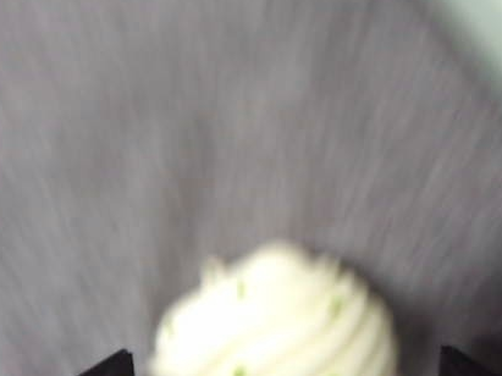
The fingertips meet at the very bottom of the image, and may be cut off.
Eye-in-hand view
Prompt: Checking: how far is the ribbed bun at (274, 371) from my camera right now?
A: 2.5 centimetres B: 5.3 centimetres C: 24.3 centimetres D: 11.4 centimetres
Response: D

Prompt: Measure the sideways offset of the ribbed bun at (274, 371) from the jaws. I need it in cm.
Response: 0.3 centimetres to the left

